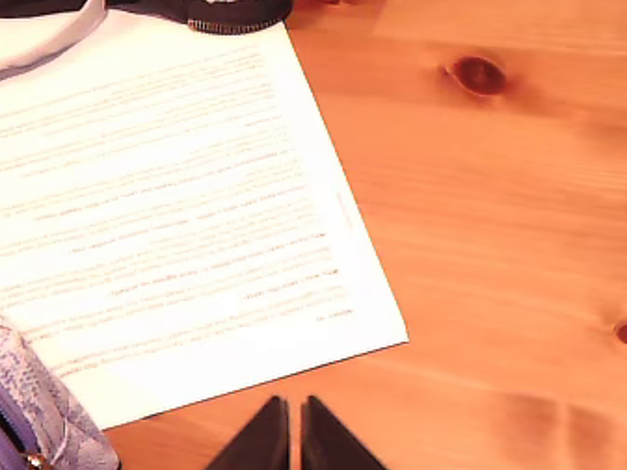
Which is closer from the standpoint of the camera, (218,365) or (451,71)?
(218,365)

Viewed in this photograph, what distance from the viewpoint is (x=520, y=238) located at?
32.9cm

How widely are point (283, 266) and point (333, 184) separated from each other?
47mm

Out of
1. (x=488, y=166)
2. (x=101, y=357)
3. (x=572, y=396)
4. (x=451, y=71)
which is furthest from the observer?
(x=451, y=71)

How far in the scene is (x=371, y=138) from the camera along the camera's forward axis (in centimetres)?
37.4

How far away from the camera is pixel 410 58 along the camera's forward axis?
0.405 metres

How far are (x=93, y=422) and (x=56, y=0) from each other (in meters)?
0.286

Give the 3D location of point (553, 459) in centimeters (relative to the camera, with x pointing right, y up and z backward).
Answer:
(7.7, -7.2, -27.2)

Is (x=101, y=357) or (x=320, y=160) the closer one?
(x=101, y=357)

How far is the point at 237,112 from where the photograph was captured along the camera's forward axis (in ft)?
1.301

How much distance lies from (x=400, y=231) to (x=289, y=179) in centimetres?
5.7

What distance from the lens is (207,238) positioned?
1.143 feet

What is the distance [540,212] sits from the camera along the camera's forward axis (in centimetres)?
33.6

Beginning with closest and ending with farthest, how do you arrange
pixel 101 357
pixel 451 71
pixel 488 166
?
pixel 101 357 → pixel 488 166 → pixel 451 71

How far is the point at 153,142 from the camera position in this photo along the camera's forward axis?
1.281ft

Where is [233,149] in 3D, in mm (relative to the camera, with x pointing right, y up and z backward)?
(-36, 39, -380)

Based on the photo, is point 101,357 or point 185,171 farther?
point 185,171

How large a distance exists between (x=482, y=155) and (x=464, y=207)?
0.030 metres

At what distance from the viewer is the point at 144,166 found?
1.251 ft

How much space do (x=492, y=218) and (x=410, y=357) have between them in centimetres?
7.2

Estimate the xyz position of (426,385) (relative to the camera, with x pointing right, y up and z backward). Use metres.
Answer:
(0.039, -0.052, -0.294)

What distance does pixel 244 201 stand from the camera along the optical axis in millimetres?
359

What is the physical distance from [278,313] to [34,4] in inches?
10.57
